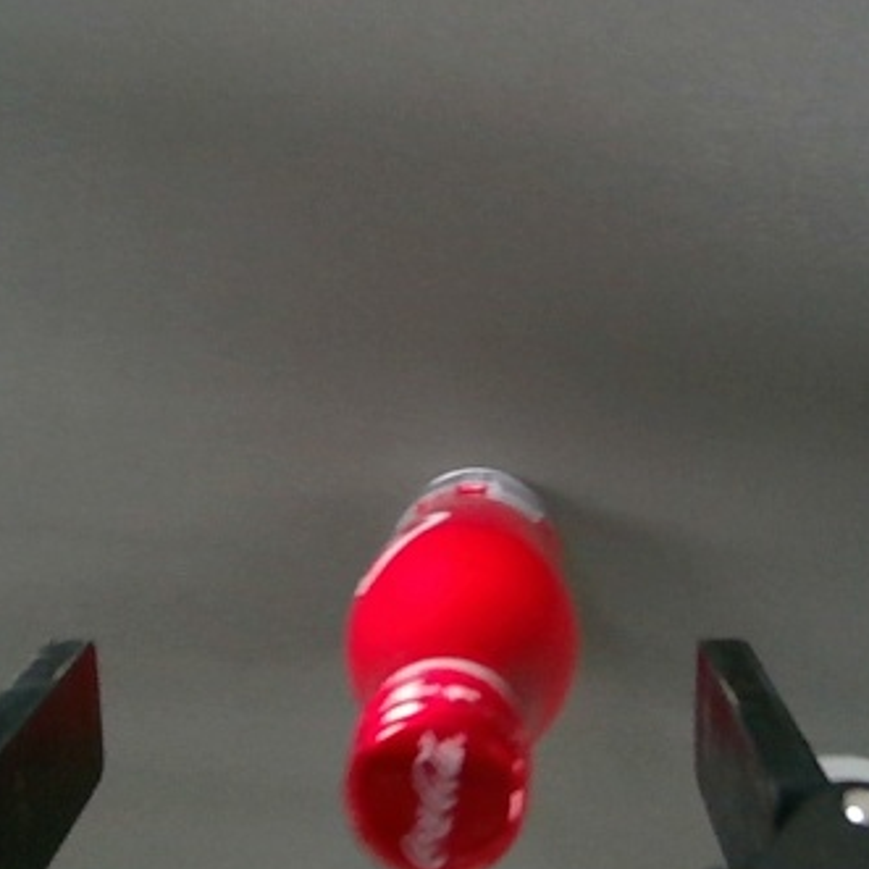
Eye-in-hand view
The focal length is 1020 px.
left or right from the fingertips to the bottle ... right
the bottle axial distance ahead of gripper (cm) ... 4
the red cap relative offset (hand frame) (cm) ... right by 1, then down by 2, then forward by 1
